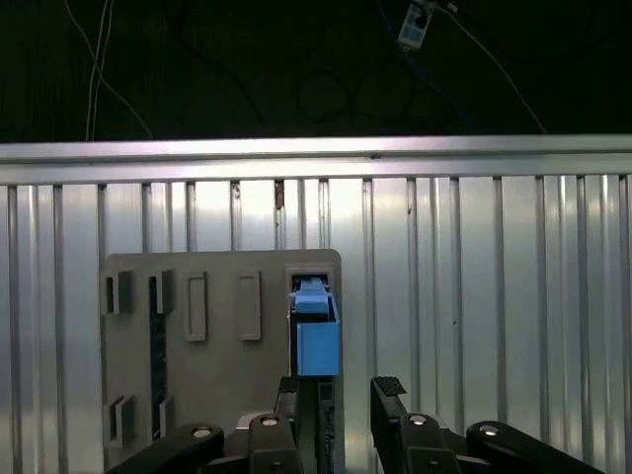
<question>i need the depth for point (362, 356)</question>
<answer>The estimated depth of point (362, 356) from the camera is 0.354 meters.</answer>
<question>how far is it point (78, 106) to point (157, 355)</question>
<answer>The direct distance between point (78, 106) and point (157, 355) works out to 1.151 meters.</answer>
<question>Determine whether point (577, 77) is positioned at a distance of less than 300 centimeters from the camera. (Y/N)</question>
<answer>Y.</answer>
